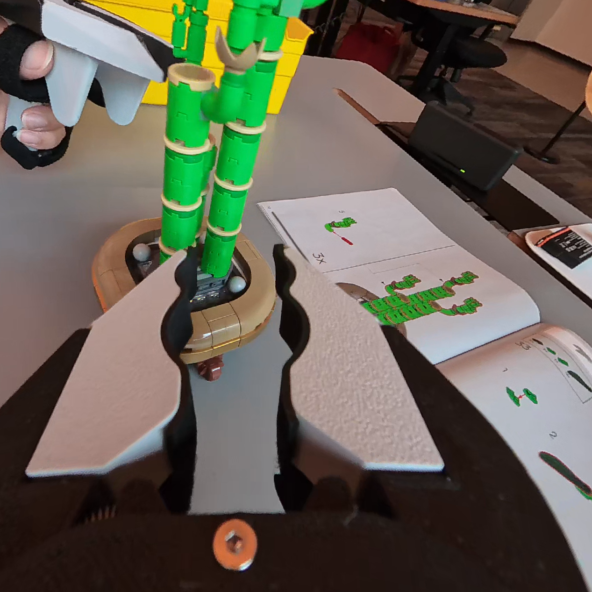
> Of the point at (199,82) and the point at (47,27), which sits deeper in the scene?
the point at (47,27)
> Tell me how far into the scene the pot seen at (230,324) sits, measured from the camera. Roughly is fine. Say it as you would aloud.
one hundred eighty-five millimetres
> Give the depth of the stalks seen at (230,174) relative to the camera. Roughly is fine. Say it as you would aloud.
one hundred fifty-five millimetres
